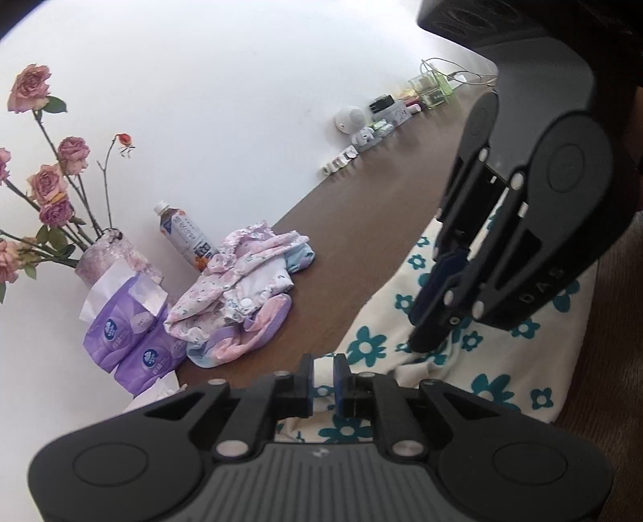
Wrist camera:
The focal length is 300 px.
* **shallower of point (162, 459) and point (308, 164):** point (162, 459)
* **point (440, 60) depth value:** 930 millimetres
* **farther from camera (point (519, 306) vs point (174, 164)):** point (174, 164)
